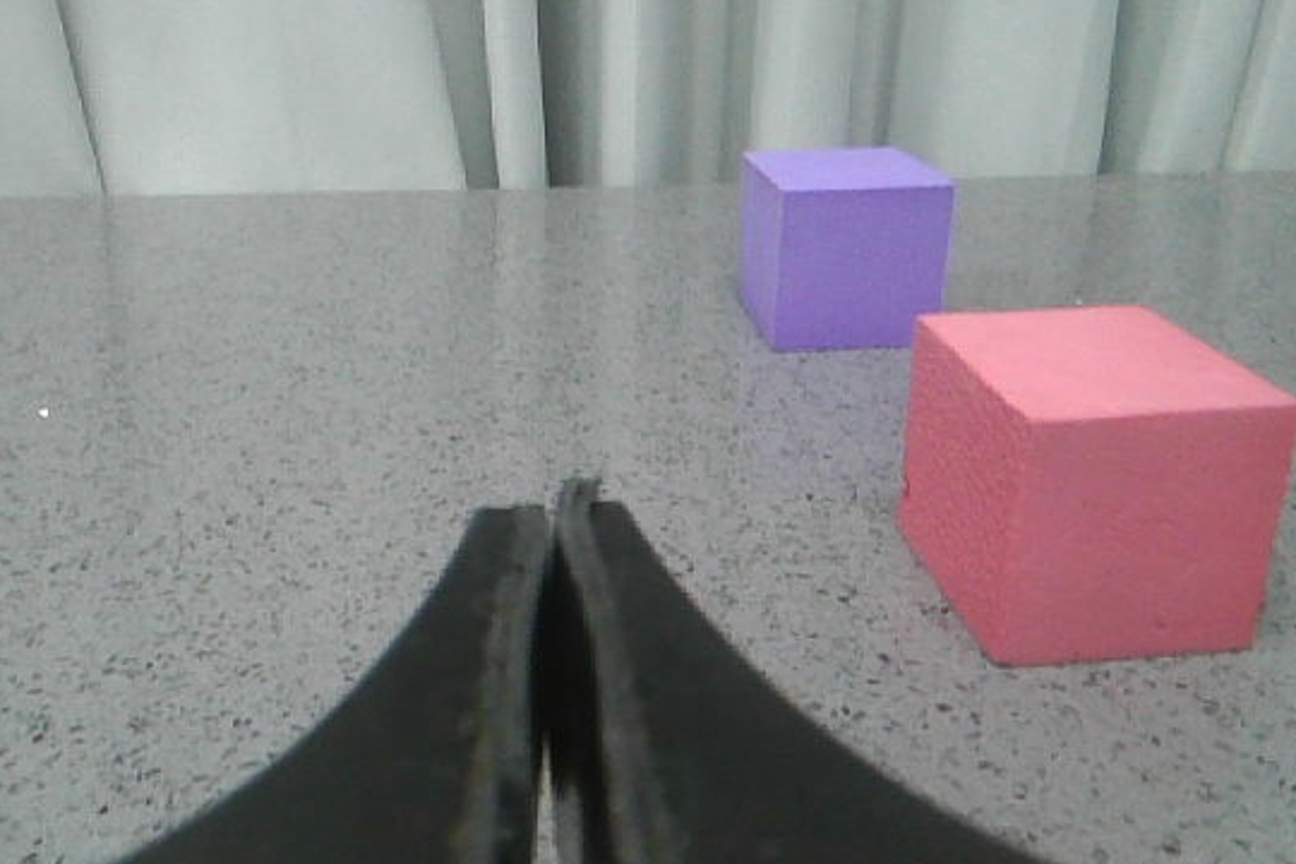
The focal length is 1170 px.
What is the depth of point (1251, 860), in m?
0.21
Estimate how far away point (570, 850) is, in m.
0.09
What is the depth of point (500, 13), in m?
0.62
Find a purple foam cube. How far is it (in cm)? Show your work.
Location: (846, 246)
Opposite edges: (740, 248), (949, 248)
Apparent size = 949 - 740 = 209 px
Actual size ~ 7.8 cm
Distance from the camera = focal length * actual size / apparent size = 1170 * 7.8 / 209 = 43.7 cm
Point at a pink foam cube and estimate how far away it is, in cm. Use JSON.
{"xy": [1095, 478], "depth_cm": 24.1}
